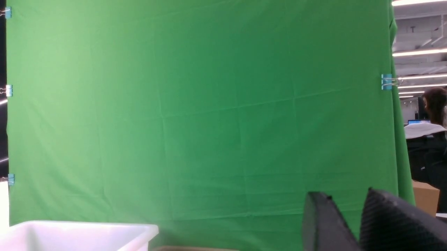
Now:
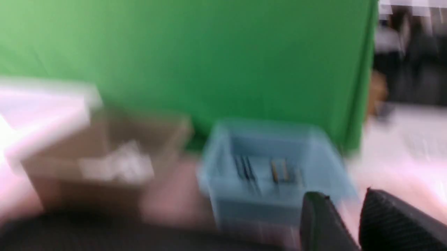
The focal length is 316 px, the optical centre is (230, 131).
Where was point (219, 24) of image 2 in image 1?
[264, 166]
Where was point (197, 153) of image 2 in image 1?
out of view
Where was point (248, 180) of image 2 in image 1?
out of view
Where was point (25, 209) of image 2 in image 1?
out of view
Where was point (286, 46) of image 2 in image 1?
[328, 180]
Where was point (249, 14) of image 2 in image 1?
[289, 155]
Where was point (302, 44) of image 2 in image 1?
[343, 177]
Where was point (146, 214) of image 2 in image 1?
out of view
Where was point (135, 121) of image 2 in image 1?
out of view
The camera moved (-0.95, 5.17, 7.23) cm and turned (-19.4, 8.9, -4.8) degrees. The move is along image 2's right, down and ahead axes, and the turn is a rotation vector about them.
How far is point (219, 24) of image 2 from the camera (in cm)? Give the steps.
In image 1: (264, 166)
Lens distortion: small
With the camera's turn undone = (264, 166) rotated by (19.4, -8.9, 4.8) degrees = (216, 58)
Parallax in y = 58 - 24 = 34 px
Pixels from centre = 58 - 131 = -73 px
Depth = (focal length * move down - pixels from centre * move ahead) / parallax = (316 * 5.17 - (-73) * 7.23) / 34 = (1633.72 - (-527.79)) / 34 = 2161.51 / 34 = 63.6 cm
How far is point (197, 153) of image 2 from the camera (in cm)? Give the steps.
In image 1: out of view, so can't triangulate
Estimated depth ≈ 73.0 cm
